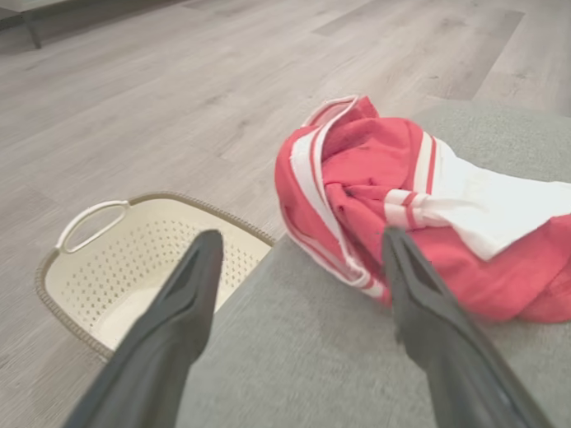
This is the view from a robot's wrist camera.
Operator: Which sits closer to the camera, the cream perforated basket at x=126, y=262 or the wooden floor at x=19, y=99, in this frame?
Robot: The cream perforated basket is in front.
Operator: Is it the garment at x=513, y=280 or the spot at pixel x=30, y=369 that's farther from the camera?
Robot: Looks like the spot at pixel x=30, y=369.
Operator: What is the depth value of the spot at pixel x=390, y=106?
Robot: 45.1 inches or so.
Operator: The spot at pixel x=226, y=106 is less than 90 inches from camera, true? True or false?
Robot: True.
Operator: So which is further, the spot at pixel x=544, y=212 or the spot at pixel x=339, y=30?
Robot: Farther: the spot at pixel x=339, y=30
